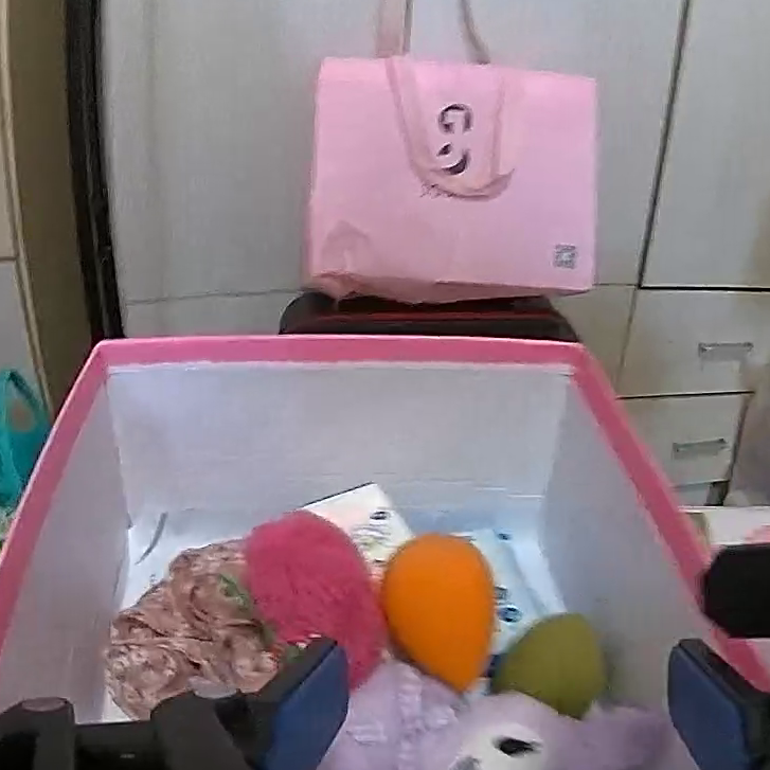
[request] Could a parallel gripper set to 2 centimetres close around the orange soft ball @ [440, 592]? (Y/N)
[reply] N
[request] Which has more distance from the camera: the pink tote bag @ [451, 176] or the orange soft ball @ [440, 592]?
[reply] The pink tote bag
